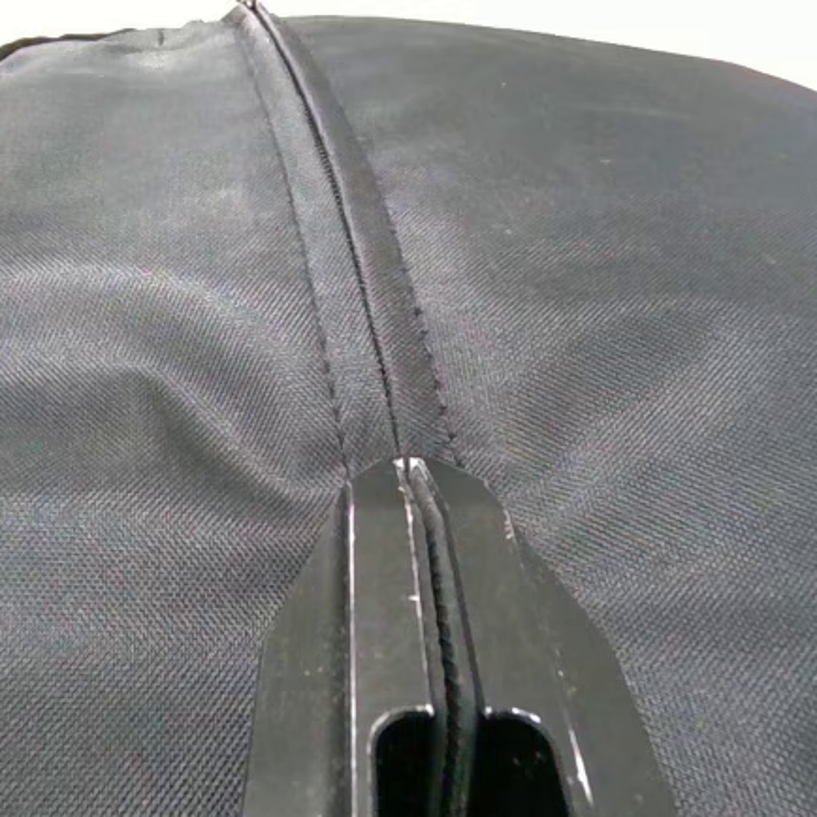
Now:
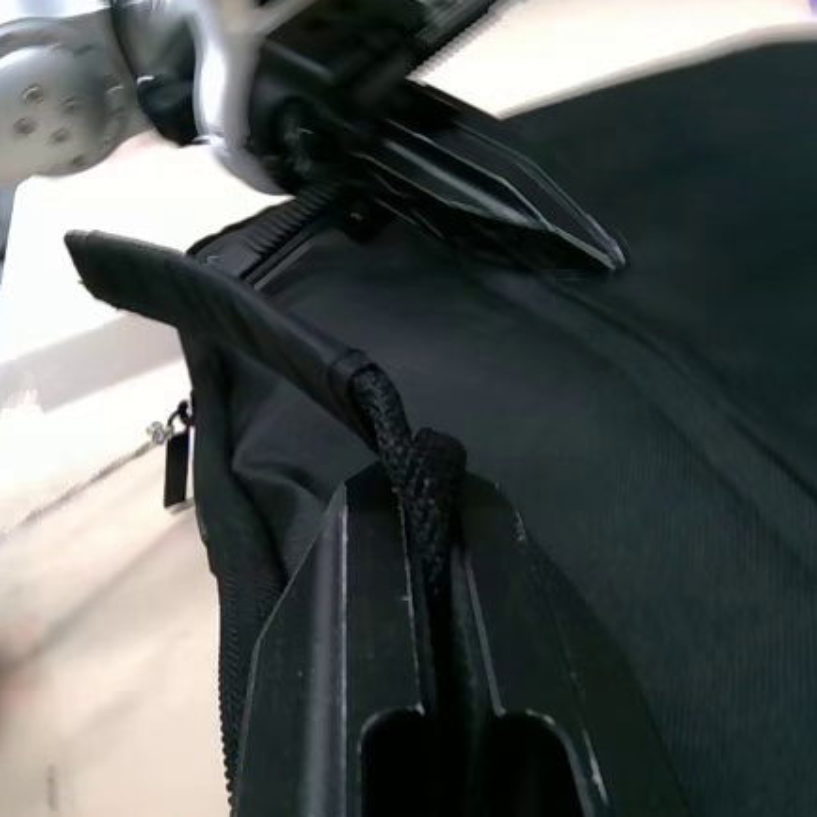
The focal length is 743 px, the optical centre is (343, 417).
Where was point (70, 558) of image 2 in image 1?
out of view
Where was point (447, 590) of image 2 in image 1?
on the gripper
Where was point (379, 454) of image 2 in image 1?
on the gripper
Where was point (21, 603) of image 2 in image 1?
out of view
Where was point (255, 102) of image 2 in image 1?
out of view
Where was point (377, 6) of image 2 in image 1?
out of view
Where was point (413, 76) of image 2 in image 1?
out of view
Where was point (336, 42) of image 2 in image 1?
out of view
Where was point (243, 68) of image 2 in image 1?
out of view
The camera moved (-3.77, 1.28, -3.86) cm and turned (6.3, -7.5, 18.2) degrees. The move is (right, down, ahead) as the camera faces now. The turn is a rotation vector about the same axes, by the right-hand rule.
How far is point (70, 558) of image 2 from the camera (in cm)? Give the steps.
In image 1: out of view, so can't triangulate
Depth by eye ≈ 20.3 cm
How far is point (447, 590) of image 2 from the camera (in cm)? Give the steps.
In image 1: it moves with the camera, so can't triangulate
Depth by eye ≈ 7.1 cm
